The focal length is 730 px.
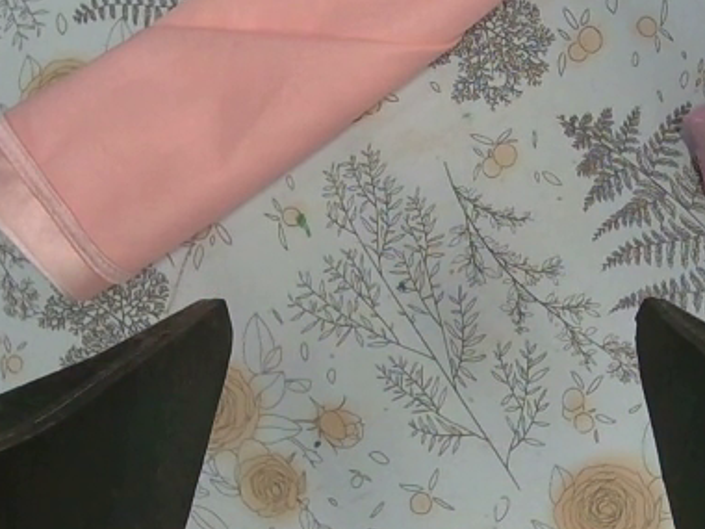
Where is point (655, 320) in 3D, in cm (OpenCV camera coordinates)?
(5.7, 1.1, 13.1)

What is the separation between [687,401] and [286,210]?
22.2 centimetres

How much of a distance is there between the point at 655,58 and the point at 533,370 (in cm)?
13.9

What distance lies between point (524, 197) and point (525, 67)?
0.054 meters

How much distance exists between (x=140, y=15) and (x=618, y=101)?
0.210 metres

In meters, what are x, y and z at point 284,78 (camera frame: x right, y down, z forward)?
(-0.027, -0.074, 0.292)

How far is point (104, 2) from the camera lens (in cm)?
32.8

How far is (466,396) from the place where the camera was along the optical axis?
0.998 feet

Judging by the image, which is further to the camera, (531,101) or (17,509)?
(531,101)

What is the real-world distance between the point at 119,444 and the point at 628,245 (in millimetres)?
237

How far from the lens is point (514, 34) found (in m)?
0.295

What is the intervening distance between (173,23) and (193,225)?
8.5 cm

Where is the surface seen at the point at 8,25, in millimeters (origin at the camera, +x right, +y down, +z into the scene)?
(-152, -107, 336)

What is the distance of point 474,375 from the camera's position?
303 millimetres

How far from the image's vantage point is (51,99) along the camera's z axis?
0.304m

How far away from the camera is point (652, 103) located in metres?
0.286

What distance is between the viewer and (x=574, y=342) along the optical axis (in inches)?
11.63

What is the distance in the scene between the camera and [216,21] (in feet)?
0.995

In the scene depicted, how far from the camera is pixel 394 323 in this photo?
0.309 metres

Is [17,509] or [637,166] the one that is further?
[637,166]
